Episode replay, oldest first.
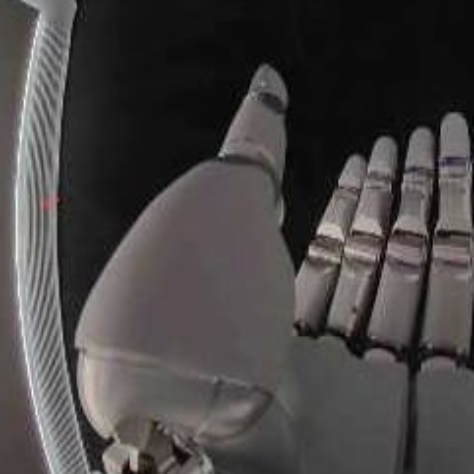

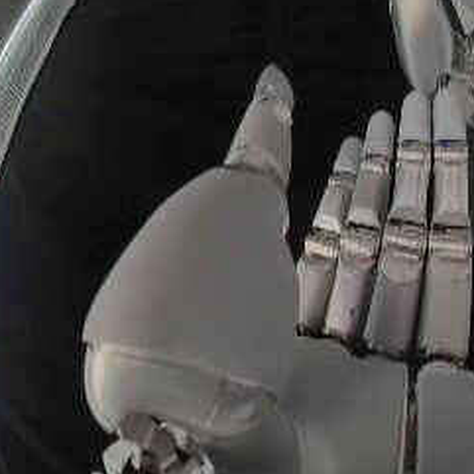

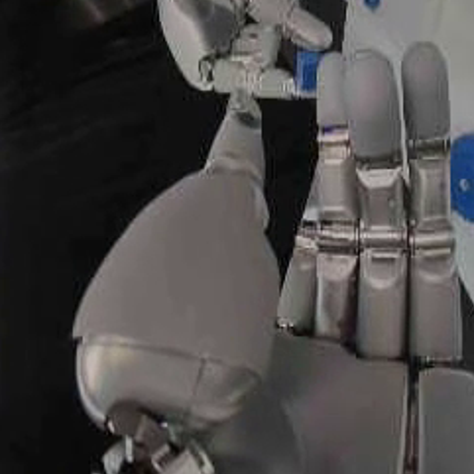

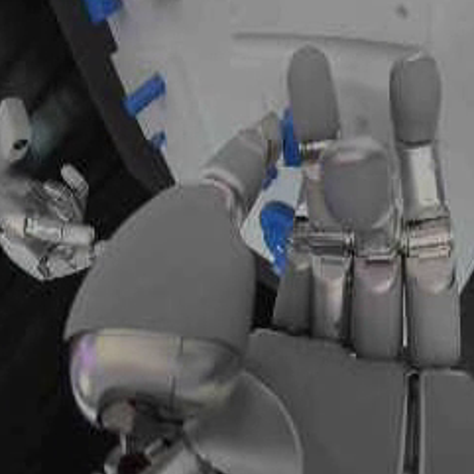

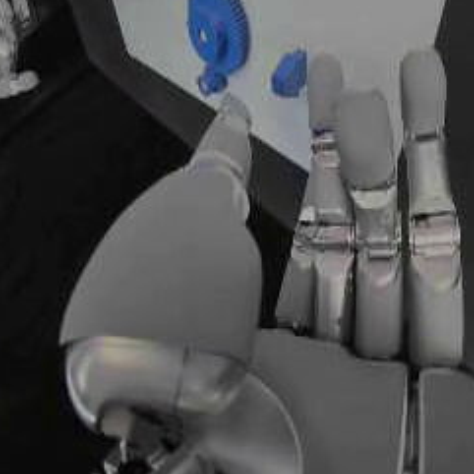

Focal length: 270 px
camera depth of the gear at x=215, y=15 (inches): 7
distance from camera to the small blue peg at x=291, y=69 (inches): 6
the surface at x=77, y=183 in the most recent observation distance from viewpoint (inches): 36
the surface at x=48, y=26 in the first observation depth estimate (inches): 47
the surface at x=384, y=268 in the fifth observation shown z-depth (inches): 3
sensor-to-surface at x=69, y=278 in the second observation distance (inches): 31
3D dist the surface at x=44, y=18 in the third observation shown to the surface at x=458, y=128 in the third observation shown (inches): 72
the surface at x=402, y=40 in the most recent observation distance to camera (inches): 4
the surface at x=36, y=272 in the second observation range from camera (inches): 32
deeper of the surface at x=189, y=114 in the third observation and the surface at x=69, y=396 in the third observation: surface at x=189, y=114 in the third observation
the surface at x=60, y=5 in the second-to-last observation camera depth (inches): 15
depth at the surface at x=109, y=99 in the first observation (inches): 43
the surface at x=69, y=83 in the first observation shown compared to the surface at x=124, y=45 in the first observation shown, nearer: surface at x=124, y=45 in the first observation shown
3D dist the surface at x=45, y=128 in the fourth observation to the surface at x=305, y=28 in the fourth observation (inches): 63
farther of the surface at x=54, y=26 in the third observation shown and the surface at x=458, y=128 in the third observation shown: surface at x=54, y=26 in the third observation shown
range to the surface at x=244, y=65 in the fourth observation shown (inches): 6
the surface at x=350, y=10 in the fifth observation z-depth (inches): 5
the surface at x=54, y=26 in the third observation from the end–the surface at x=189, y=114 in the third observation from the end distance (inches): 40
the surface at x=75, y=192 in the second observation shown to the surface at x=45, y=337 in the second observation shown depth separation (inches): 6
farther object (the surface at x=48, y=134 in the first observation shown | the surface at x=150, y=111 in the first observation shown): surface at x=48, y=134 in the first observation shown
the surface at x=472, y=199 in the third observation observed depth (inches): 6
